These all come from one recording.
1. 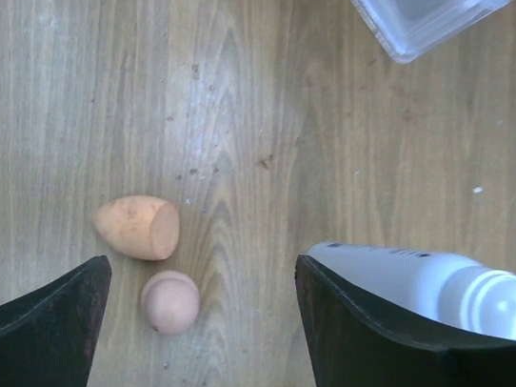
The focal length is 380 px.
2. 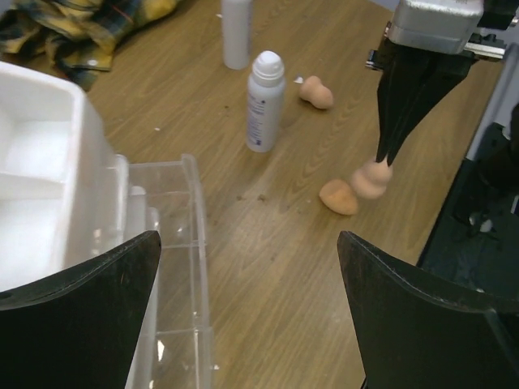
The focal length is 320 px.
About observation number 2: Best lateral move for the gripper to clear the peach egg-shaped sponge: left.
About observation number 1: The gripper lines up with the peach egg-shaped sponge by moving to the left.
